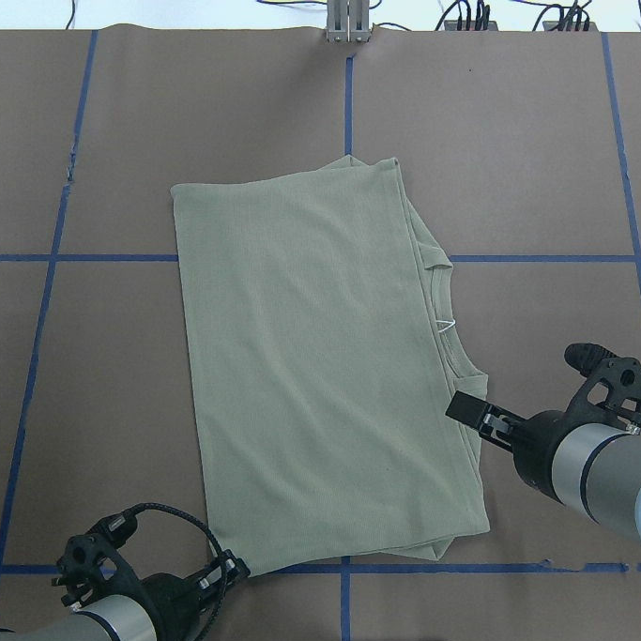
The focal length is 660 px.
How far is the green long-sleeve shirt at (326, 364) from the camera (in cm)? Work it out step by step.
True size ≈ 34.1 cm
Edge pixels: (192, 379), (459, 349)
Size in pixels = √((459 − 192)² + (379 − 349)²) = 269 px
Depth = focal length × true size ÷ size in pixels = 660 × 34.1 ÷ 269 = 83.7 cm
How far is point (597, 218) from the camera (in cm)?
92.9
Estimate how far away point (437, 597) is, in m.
0.75
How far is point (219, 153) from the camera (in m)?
0.96
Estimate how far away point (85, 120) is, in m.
0.97
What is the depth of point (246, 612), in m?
0.74
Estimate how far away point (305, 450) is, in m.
0.79
